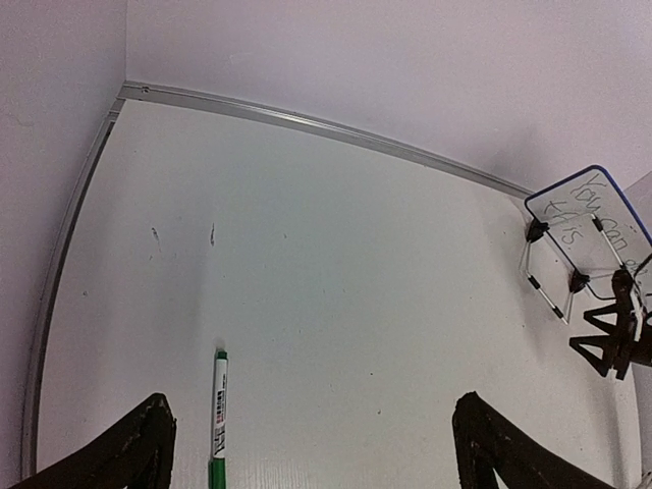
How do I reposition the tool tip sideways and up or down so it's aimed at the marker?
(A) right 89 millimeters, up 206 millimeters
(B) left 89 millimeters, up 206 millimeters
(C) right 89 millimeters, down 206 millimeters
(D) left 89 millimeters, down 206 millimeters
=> D
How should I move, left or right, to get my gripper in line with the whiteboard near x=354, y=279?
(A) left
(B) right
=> B
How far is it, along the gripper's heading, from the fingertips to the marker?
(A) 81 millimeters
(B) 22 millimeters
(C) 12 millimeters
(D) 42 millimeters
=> A
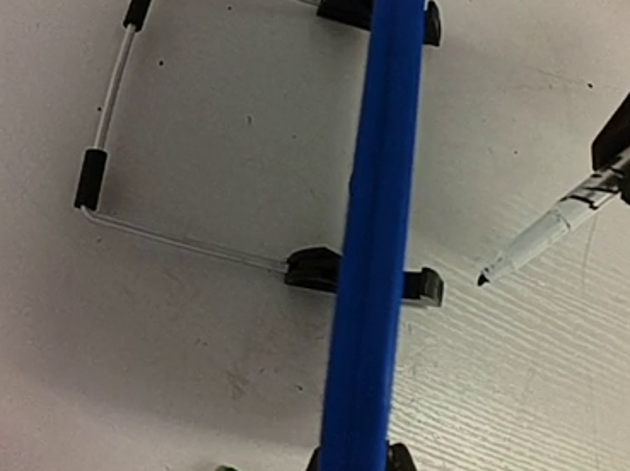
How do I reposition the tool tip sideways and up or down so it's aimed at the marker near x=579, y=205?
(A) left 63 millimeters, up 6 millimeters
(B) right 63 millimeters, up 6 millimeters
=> B
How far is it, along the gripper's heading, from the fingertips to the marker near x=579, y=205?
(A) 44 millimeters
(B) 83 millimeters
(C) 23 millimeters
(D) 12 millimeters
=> B
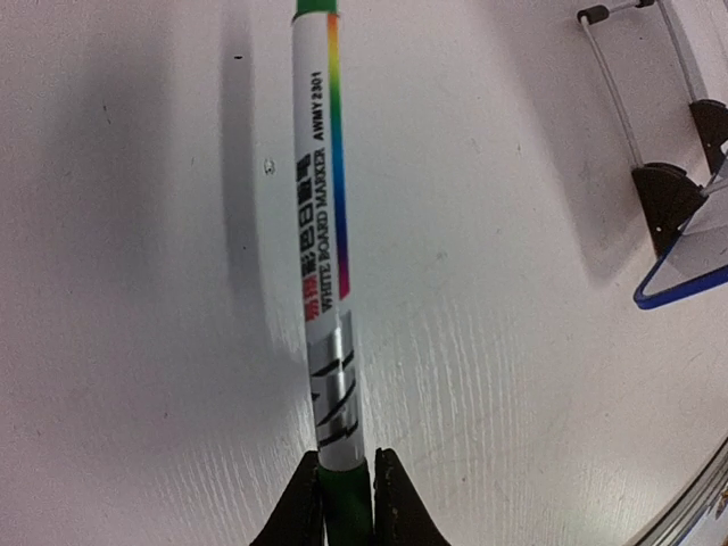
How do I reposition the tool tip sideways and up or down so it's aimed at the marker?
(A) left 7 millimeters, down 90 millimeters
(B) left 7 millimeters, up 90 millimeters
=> B
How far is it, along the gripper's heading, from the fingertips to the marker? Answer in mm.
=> 10 millimeters
